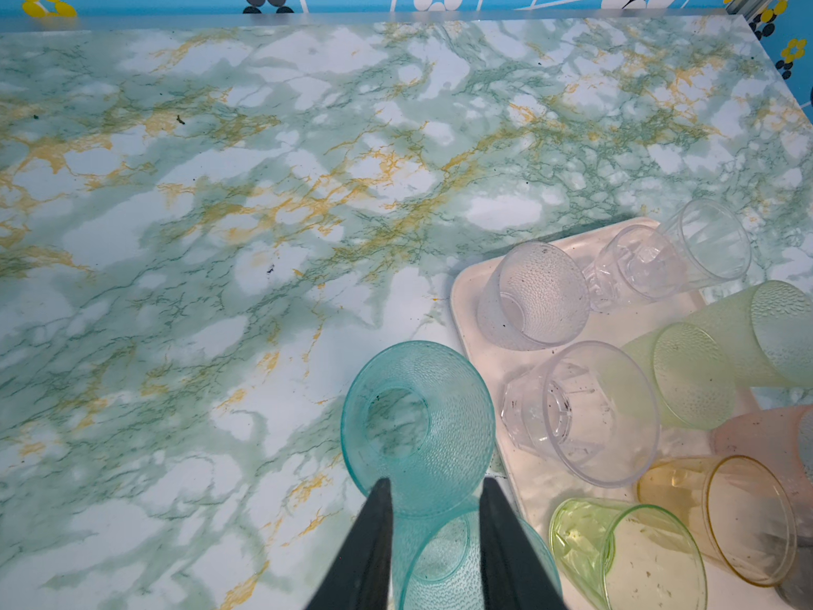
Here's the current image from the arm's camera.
To reach the tray seen at (x=744, y=607), which way would the dimpled teal-blue tumbler seen at (x=417, y=411) need to slide across the image, right or left?
Right
What's the vertical direction in the image for the gripper to retreat from the tray seen at (x=744, y=607)?
Up
